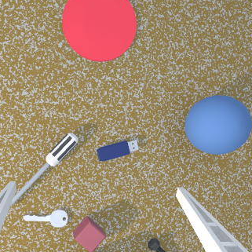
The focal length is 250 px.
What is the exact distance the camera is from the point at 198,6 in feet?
1.118

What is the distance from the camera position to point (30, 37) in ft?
0.905

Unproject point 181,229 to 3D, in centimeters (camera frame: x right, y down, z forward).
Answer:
(6.9, 13.2, 32.7)

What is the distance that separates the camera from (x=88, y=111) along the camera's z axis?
0.966ft

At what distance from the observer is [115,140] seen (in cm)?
30.4

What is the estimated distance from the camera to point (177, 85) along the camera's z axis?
330 millimetres

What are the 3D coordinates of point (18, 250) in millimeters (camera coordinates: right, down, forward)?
(-123, 144, 264)

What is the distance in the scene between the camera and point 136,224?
0.309 meters

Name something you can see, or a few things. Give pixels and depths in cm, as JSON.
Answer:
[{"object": "screwdriver", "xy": [52, 159], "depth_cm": 26.4}, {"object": "ball", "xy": [218, 125], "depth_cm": 27.3}, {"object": "key", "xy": [52, 217], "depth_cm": 27.4}, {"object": "plug", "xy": [116, 150], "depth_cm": 29.4}, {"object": "bolt", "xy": [158, 250], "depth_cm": 30.6}, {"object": "block", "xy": [88, 234], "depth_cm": 26.5}]

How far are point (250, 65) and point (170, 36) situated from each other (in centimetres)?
11.4

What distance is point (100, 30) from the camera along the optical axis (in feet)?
0.976

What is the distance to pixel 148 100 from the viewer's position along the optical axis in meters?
0.318
